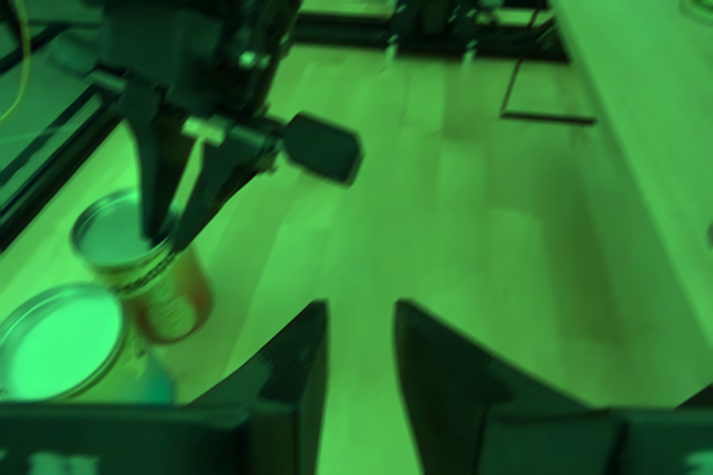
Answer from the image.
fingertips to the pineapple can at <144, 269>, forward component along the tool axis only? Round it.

14cm.

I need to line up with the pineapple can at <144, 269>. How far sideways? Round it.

Left: 12cm.

